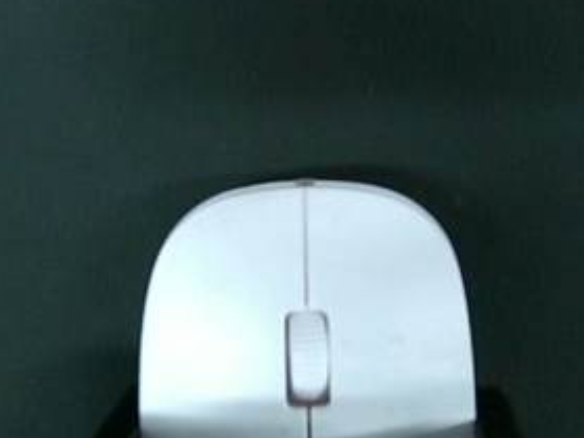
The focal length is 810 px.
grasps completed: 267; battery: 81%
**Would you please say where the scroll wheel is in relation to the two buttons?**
The scroll wheel is set between the left and right buttons.

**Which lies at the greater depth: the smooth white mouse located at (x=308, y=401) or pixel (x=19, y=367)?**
The farther one is pixel (x=19, y=367).

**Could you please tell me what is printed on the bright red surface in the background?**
The background surface is actually a dark, greenish-black colour, and nothing is visibly printed on it.

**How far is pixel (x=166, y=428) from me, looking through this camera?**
It's 14.6 centimetres away.

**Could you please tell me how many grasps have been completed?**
267 grasps

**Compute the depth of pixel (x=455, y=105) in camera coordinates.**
15.9 centimetres, roughly.

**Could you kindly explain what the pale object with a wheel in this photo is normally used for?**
It is normally used to move a pointer and click on things on a computer screen.

